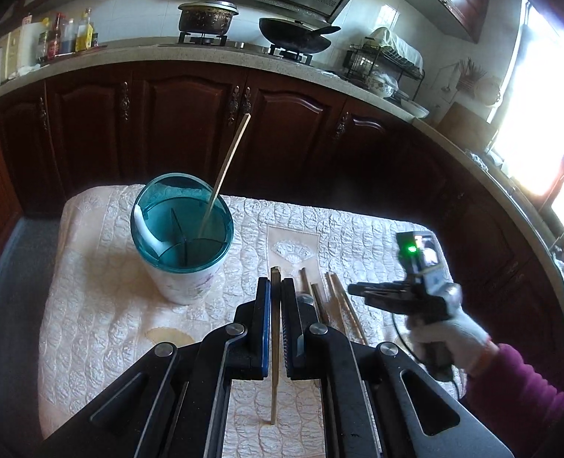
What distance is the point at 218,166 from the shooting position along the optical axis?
0.879 meters

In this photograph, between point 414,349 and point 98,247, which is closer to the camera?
point 414,349

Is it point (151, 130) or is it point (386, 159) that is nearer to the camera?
point (151, 130)

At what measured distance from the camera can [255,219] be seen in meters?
0.396

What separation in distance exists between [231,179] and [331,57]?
0.999 m

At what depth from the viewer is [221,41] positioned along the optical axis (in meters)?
0.710

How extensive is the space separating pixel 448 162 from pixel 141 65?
1.200m

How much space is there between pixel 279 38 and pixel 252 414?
44.80 inches

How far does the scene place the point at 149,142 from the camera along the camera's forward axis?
71.1 centimetres

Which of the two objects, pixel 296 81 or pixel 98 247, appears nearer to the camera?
pixel 98 247

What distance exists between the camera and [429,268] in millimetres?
244

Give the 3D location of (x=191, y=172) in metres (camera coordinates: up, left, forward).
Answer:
(0.232, 0.366, 0.863)

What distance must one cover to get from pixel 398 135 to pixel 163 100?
103.5 centimetres

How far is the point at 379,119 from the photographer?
88.0 cm

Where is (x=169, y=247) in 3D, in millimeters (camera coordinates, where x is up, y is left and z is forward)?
(-23, 146, 271)

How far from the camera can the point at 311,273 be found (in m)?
0.397

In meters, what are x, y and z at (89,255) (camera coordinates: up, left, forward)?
(-0.041, 0.299, 0.262)

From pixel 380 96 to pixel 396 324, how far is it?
1.057m

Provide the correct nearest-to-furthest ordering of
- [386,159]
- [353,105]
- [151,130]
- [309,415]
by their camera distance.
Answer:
[309,415] → [151,130] → [353,105] → [386,159]

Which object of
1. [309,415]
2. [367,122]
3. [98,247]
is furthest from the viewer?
[367,122]

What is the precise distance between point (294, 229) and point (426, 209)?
0.771 metres

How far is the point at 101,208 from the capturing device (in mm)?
299

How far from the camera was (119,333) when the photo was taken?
0.222 m
